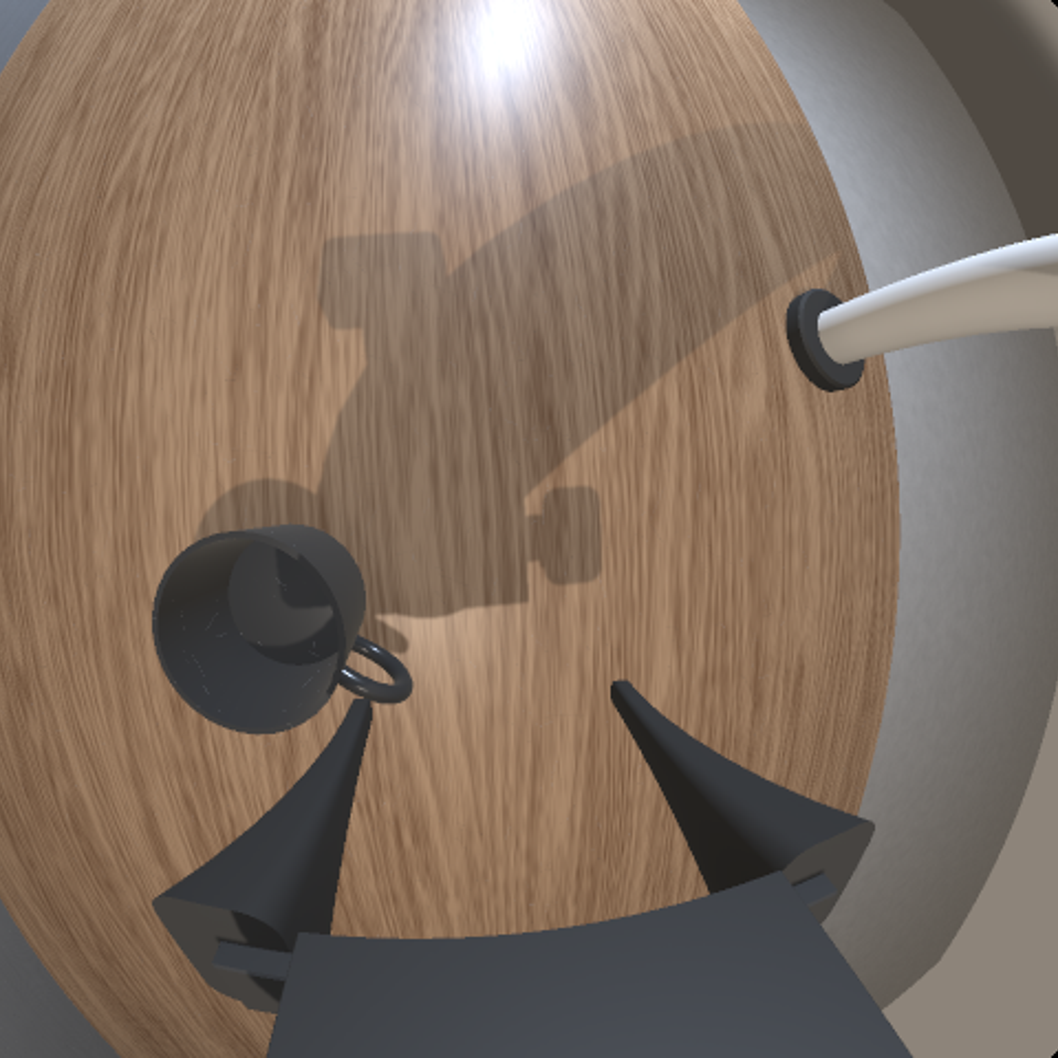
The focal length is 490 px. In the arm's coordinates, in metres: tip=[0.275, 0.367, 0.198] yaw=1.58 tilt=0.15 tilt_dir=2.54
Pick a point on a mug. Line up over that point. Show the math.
Mug: at (267, 629)
Going straight down, the gripper lands at: (454, 613)
Gap right in the image: about -0.116 m
Gap up in the image: about -0.003 m
Image right, in the arm's axes = (cos(yaw), sin(yaw)) = (cos(1.58), sin(1.58)) = (-0.009, 1.000)
Image up, in the arm's axes = (-sin(yaw), cos(yaw)) = (-1.000, -0.009)
Move = gap right * image right + gap up * image up = -0.116 * (-0.009, 1.000) + (-0.003) * (-1.000, -0.009) = (0.004, -0.116) m
Target = tip + move = (0.275, 0.367) + (0.004, -0.116) = (0.279, 0.251) m
Distance to move = sqrt(0.004^2 + (-0.116)^2) = 0.116 m
Lined up to begin with (within 0.02 m)? 0.116 >= 0.02, so no
